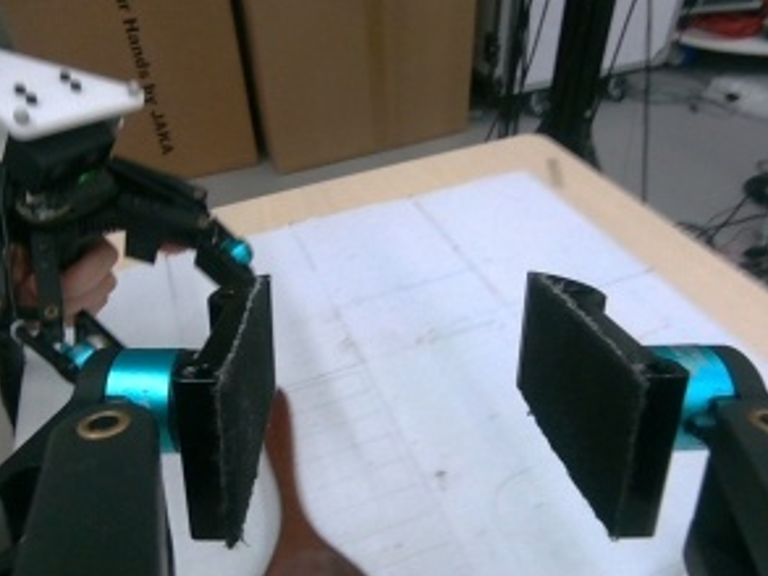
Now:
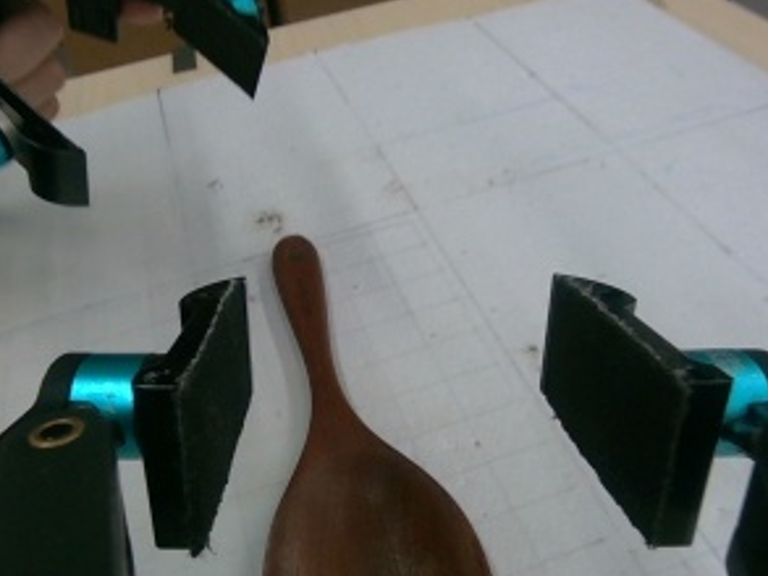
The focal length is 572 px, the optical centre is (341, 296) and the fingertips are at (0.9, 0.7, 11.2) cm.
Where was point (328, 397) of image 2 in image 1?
[293, 510]
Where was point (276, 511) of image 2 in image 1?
out of view
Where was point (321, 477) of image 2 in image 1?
[287, 570]
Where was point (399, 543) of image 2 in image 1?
out of view
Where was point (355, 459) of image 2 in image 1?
[312, 557]
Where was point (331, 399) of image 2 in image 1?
[295, 512]
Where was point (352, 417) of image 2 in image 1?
[310, 526]
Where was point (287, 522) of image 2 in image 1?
out of view
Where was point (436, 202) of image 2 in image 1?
[378, 356]
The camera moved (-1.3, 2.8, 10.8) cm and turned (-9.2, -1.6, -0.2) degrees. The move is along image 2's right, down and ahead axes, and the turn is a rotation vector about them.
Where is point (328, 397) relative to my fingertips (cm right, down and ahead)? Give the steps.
Same point in image 1: (293, 510)
Lens distortion: small
Without the rotation = (293, 510) rotated by (9.2, 1.6, 0.2) degrees = (310, 410)
Shift in x = 310 − 328 = -18 px
Pixels from centre = 310 − 341 = -31 px
Depth = (focal length × move right − pixels from centre × move ahead) / shift = (572 × (-1.3) − (-31) × 10.8) / (-18) = (-743.6 − (-334.8)) / (-18) = -408.8 / (-18) = 22.7 cm
Right of the camera = (x − centre x) × depth / focal length = (328 − 341) × 22.7 / 572 = -0.5 cm
Down from the camera = (y − centre y) × depth / focal length = (397 − 296) × 22.7 / 572 = 4.0 cm
Offset = (right, down, depth) − fingertips = (-0.5, 4.0, 22.7) − (0.9, 0.7, 11.2) = (-1.4, 3.3, 11.5) cm
Between the fingers? no
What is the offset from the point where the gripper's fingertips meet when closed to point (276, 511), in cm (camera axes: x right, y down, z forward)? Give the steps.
Same point in image 1: out of view, so can't triangulate
Depth ≈ 20.1 cm
Right of the camera = (x − centre x) × depth / focal length = (276 − 341) × 20.1 / 572 = -2.3 cm
Down from the camera = (y − centre y) × depth / focal length = (511 − 296) × 20.1 / 572 = 7.6 cm
Offset = (right, down, depth) − fingertips = (-2.3, 7.6, 20.1) − (0.9, 0.7, 11.2) = (-3.2, 6.9, 8.9) cm
Between the fingers? no
